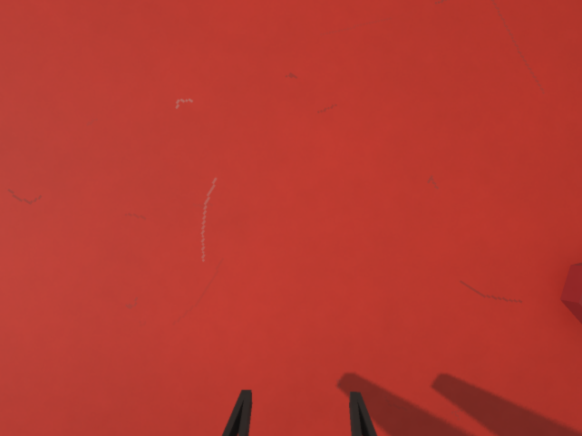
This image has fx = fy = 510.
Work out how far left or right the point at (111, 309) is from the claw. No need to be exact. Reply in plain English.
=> I need to move sideways to line up with the point at (111, 309), and the move is 6 centimeters to the left.
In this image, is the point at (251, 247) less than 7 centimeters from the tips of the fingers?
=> yes
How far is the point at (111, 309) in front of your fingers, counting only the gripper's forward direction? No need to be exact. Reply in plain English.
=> Looking down the gripper's axis, the fingertips are behind the point at (111, 309) by 3 centimeters.
